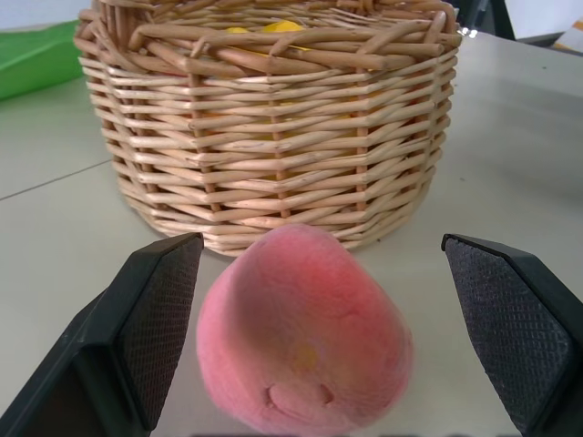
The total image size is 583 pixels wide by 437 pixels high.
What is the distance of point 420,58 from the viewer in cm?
15.0

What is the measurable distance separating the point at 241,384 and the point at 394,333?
4.6 cm

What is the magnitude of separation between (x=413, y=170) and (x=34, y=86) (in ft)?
1.041

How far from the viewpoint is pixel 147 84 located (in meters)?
0.136

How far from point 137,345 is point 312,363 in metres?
0.049

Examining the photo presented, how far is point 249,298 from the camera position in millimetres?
107

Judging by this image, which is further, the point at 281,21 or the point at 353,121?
the point at 281,21

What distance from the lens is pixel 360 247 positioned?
7.93 inches

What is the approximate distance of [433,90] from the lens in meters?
0.161

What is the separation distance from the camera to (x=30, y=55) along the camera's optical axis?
0.292 meters

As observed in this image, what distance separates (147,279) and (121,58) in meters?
0.103

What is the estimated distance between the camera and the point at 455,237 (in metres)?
0.097

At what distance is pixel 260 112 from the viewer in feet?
0.447

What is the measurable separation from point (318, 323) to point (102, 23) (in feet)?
0.443

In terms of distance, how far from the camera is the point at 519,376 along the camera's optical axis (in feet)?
0.229

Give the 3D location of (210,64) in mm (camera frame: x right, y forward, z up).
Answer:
(-29, 126, 55)

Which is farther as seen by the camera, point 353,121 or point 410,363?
point 353,121

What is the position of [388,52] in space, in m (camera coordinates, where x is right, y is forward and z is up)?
(0.037, 0.138, 0.065)

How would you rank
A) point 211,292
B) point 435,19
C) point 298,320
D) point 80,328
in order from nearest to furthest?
1. point 80,328
2. point 298,320
3. point 211,292
4. point 435,19

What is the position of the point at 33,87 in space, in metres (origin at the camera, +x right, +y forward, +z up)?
(-0.221, 0.303, 0.113)

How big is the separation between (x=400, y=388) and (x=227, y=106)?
0.366 feet

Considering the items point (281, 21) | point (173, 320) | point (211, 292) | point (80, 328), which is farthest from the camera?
point (281, 21)

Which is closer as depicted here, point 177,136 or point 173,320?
point 173,320
